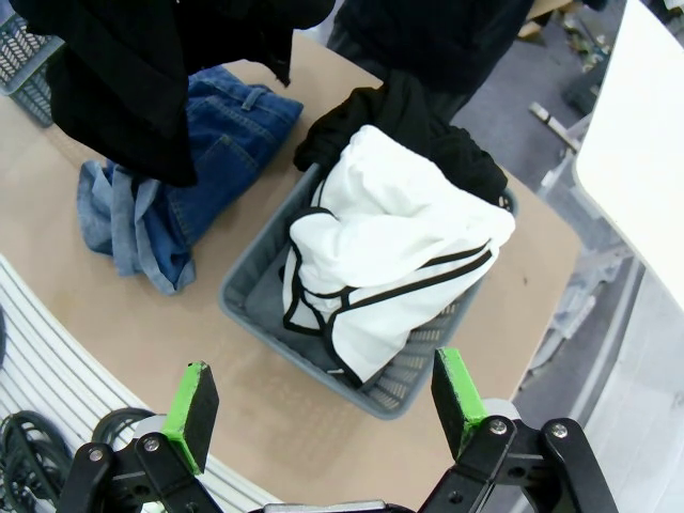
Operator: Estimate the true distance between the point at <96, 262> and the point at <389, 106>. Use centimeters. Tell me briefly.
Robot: The segment joining the point at <96, 262> and the point at <389, 106> has a length of 43.2cm.
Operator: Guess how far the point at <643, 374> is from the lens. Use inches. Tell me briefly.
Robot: The distance from the camera to the point at <643, 374> is 49.3in.
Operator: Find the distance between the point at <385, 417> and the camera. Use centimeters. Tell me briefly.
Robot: The depth of the point at <385, 417> is 35.7cm.
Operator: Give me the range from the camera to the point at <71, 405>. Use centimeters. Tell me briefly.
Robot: The point at <71, 405> lies at roughly 53.4cm from the camera.
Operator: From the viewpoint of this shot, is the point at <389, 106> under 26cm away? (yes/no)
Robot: No
